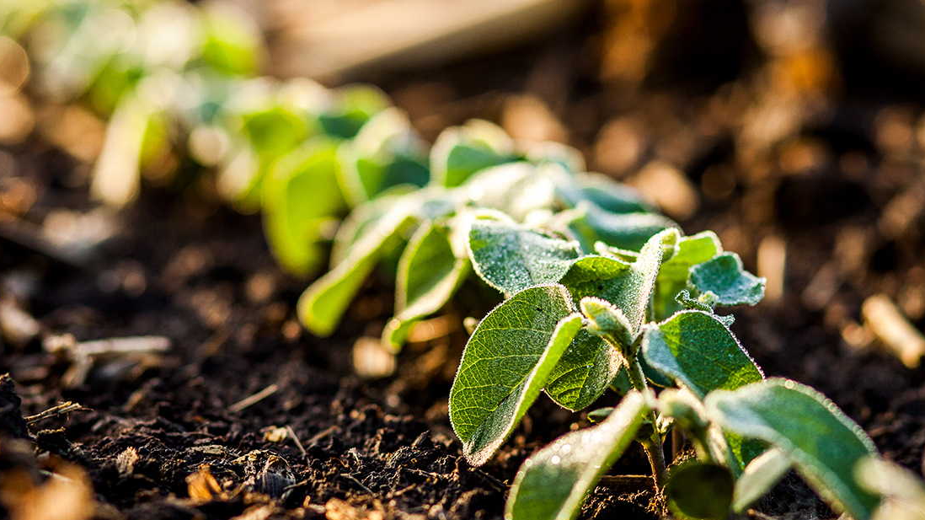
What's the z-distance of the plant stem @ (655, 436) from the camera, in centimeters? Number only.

18.9

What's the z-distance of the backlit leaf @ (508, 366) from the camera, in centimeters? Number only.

19.2

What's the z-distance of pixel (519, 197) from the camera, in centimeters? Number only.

23.4

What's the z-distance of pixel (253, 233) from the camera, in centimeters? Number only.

34.5

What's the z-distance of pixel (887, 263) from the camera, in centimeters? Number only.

30.8

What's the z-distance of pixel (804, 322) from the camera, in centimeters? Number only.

28.8

